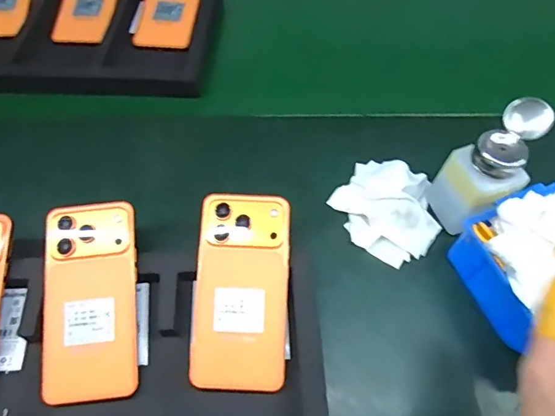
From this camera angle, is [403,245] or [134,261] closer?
[134,261]

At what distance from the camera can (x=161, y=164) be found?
1.613 ft

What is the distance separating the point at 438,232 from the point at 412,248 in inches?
1.20

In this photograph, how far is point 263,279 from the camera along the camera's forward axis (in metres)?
0.39

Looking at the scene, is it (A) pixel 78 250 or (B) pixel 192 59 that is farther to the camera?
(B) pixel 192 59

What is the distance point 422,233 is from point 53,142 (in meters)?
0.42

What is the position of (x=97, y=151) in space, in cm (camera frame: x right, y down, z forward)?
(-20.9, -6.6, 51.5)

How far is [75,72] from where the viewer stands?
555mm

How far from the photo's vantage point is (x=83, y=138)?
52.5cm

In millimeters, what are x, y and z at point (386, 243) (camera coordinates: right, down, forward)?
(104, 35, 438)

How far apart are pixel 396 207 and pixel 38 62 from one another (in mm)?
472

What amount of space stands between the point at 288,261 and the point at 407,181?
0.15m

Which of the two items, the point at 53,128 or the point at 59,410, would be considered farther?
the point at 53,128

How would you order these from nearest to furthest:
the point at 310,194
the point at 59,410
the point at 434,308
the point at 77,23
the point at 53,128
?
the point at 59,410
the point at 434,308
the point at 310,194
the point at 53,128
the point at 77,23

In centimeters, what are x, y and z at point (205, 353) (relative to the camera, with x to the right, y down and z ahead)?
(-5.8, 11.8, 36.6)

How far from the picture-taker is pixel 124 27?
0.59 m

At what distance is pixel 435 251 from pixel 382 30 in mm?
512

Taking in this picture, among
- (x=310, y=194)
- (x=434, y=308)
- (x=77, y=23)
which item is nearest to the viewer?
(x=434, y=308)

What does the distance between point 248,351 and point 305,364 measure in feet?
0.15

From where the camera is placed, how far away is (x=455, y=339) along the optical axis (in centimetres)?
41.5

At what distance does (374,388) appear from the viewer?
395 mm

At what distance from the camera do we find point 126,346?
1.212ft

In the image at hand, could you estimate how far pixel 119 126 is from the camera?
51.9 cm
